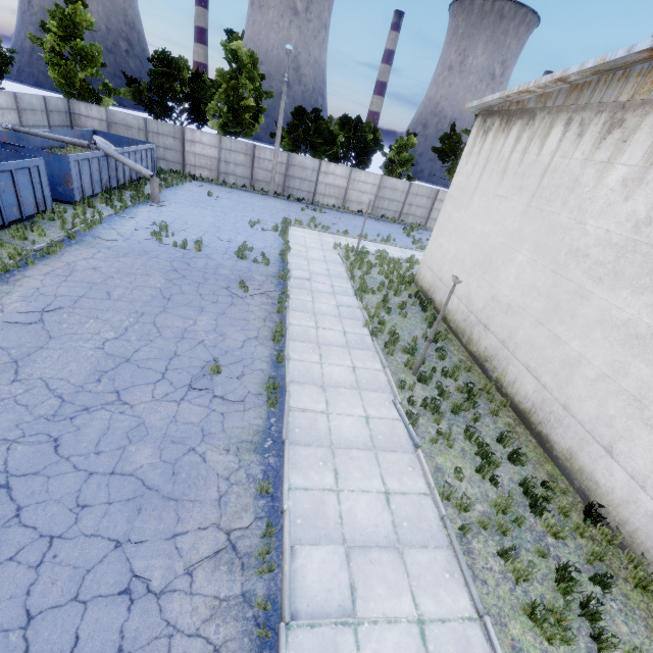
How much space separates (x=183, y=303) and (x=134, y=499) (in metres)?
6.74

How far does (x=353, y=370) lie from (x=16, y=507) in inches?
293

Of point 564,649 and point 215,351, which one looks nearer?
point 564,649

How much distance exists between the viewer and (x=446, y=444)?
26.2ft

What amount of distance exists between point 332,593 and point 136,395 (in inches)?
215

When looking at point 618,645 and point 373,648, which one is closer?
point 373,648

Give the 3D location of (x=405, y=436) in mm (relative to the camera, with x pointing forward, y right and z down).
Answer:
(7965, 1929, 2676)

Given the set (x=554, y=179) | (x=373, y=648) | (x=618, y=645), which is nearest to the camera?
(x=373, y=648)

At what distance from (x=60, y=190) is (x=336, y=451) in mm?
18345

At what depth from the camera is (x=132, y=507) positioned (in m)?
5.29

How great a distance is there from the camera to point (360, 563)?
528 centimetres

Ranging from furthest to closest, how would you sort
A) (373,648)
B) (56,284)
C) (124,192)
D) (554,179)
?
(124,192) > (56,284) > (554,179) > (373,648)

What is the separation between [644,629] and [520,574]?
2.17 metres

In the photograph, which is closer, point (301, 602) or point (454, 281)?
point (301, 602)

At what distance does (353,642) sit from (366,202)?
3172 centimetres

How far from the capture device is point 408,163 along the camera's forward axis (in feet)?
111

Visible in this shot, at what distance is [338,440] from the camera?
7.40 m

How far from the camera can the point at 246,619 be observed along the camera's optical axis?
442cm

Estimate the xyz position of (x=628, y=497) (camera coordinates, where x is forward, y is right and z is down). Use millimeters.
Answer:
(6613, 6107, 3462)

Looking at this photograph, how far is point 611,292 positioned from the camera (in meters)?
7.49

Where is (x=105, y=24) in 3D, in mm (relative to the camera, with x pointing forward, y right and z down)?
(77188, -52222, -71278)

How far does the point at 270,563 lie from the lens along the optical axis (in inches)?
187

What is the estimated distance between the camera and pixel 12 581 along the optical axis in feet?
13.9
